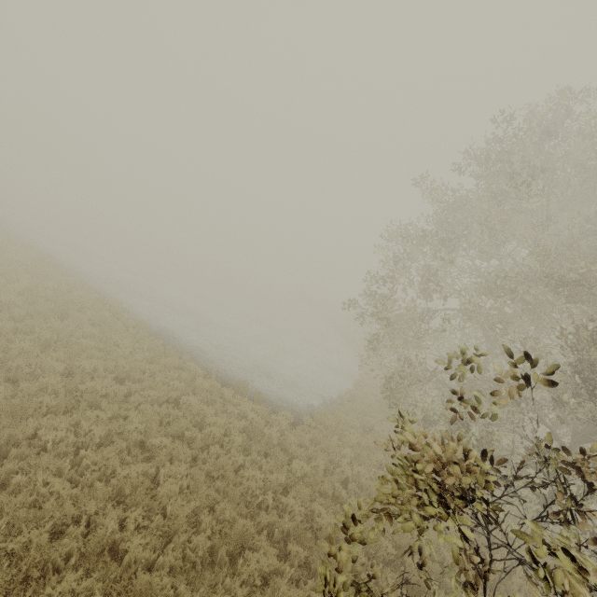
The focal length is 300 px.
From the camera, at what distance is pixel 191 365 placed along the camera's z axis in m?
11.6

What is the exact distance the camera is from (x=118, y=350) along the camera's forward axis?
34.9 ft

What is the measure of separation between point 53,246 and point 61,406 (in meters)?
18.2

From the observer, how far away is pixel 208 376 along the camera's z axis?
12.3 m

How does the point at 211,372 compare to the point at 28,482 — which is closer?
the point at 28,482

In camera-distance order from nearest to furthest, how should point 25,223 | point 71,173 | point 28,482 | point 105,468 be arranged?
point 28,482, point 105,468, point 25,223, point 71,173

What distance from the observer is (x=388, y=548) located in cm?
731

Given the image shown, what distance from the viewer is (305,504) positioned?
24.5 feet

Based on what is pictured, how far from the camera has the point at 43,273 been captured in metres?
13.9

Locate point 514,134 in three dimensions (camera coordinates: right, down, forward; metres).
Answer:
(7.99, -6.06, 11.05)

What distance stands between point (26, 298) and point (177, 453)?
988cm

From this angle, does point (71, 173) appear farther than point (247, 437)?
Yes

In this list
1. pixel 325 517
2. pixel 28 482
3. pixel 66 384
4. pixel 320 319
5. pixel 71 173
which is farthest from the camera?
pixel 71 173

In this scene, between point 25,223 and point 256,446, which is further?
point 25,223

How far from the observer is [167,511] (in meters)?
5.89

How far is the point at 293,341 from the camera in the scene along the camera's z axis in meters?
25.1

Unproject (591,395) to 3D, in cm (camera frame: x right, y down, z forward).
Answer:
(664, 219, 676)

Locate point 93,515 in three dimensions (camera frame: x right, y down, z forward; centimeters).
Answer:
(-356, 377, 519)

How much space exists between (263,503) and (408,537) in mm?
4122

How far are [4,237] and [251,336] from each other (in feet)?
49.5

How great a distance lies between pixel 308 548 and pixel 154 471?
3.70m
